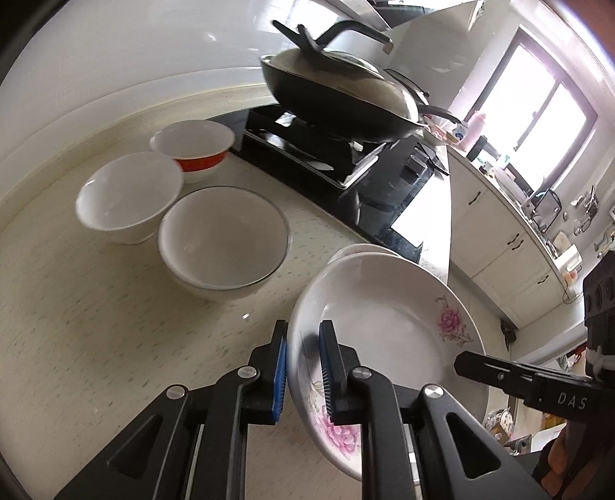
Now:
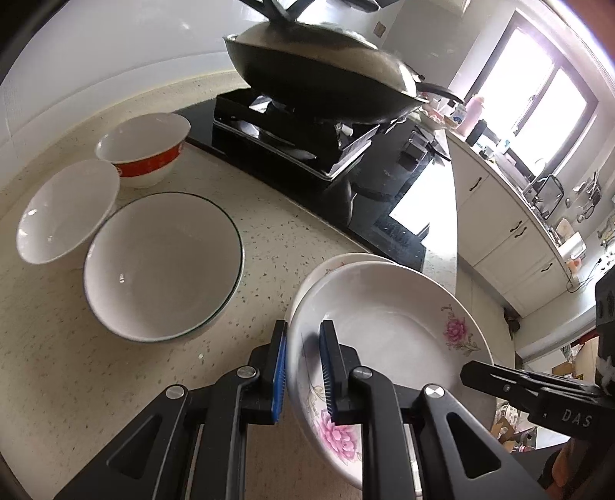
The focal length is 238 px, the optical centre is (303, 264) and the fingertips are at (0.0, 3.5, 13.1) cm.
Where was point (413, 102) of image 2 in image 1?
[414, 126]
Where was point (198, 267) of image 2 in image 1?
[245, 247]
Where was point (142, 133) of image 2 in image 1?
[191, 136]
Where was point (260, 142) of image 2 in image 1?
[285, 153]
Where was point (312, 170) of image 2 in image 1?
[329, 179]
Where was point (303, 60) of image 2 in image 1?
[325, 89]
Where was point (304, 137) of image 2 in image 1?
[323, 151]
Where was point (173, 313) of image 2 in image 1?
[224, 281]
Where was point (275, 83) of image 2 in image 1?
[300, 103]
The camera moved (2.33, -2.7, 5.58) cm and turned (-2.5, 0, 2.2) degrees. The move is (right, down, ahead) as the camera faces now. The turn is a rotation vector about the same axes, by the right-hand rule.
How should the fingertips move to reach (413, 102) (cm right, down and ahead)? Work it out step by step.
Match in image 1: (414, 126)
Lens distortion: too large to triangulate
Depth by eye ≈ 20.3 cm
Right of the camera ≈ 12.5 cm
Down from the camera ≈ -18.4 cm
Offset = (right, down, depth) − fingertips = (12.5, -18.4, 20.3) − (0.0, 3.5, 13.1) = (12.5, -21.9, 7.2) cm
Between the fingers? no
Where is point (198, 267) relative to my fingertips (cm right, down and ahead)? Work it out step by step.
Match in image 1: (245, 247)
Lens distortion: too large to triangulate
Depth by eye ≈ 16.7 cm
Right of the camera ≈ -7.9 cm
Down from the camera ≈ 0.3 cm
Offset = (right, down, depth) − fingertips = (-7.9, 0.3, 16.7) − (0.0, 3.5, 13.1) = (-7.9, -3.2, 3.6) cm
Between the fingers? no
